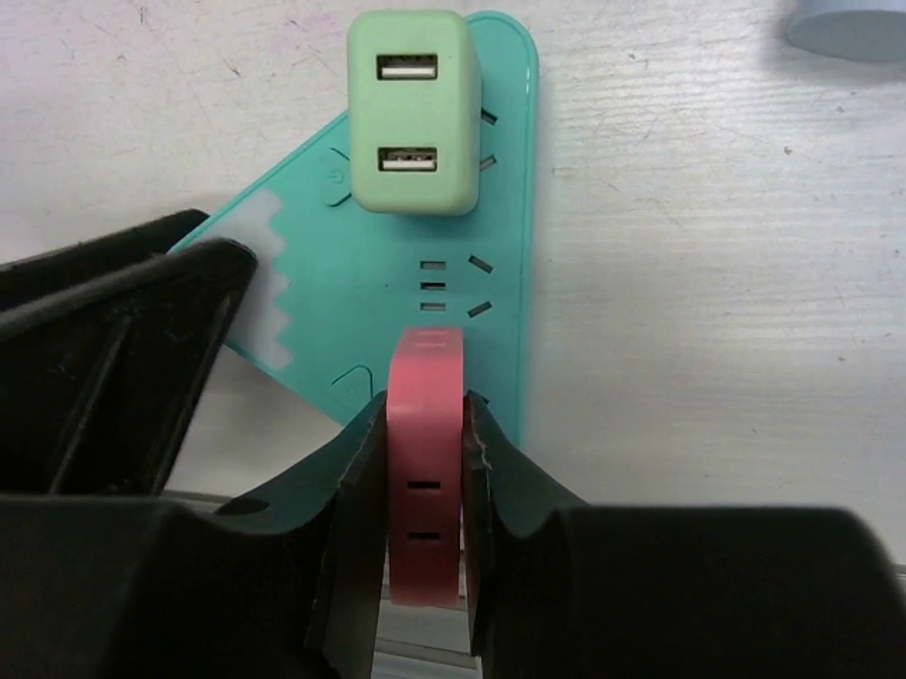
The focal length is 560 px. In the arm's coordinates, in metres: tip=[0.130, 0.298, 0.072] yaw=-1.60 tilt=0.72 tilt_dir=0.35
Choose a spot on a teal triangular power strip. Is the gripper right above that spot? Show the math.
Teal triangular power strip: pixel (347, 276)
Going straight down, the gripper lands at: (458, 383)
Offset right in the picture ≈ -0.033 m
Offset up in the picture ≈ 0.033 m
Picture right, in the arm's axes = (cos(yaw), sin(yaw)) = (cos(-1.60), sin(-1.60)) = (-0.029, -1.000)
Picture up, in the arm's axes = (-sin(yaw), cos(yaw)) = (1.000, -0.029)
Move = offset right · picture right + offset up · picture up = -0.033 · (-0.029, -1.000) + 0.033 · (1.000, -0.029) = (0.034, 0.032) m
Target = tip + move = (0.130, 0.298) + (0.034, 0.032) = (0.164, 0.330) m
Distance to move = √(0.034² + 0.032²) = 0.047 m
Lined up (within 0.02 m)? 0.047 ≥ 0.02, so no
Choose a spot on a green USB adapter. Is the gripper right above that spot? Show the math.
Green USB adapter: pixel (414, 60)
Going straight down, the gripper lands at: (458, 383)
Offset right in the picture ≈ 0.004 m
Offset up in the picture ≈ 0.081 m
Picture right, in the arm's axes = (cos(yaw), sin(yaw)) = (cos(-1.60), sin(-1.60)) = (-0.029, -1.000)
Picture up, in the arm's axes = (-sin(yaw), cos(yaw)) = (1.000, -0.029)
Move = offset right · picture right + offset up · picture up = 0.004 · (-0.029, -1.000) + 0.081 · (1.000, -0.029) = (0.081, -0.006) m
Target = tip + move = (0.130, 0.298) + (0.081, -0.006) = (0.211, 0.292) m
Distance to move = √(0.081² + (-0.006)²) = 0.081 m
Lined up (within 0.02 m)? 0.081 ≥ 0.02, so no
